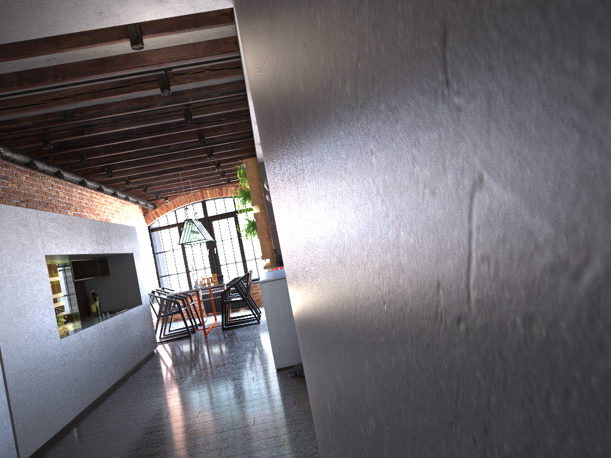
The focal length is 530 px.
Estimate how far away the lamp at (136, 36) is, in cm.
335.6
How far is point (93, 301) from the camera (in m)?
6.888
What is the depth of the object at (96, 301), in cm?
705.1
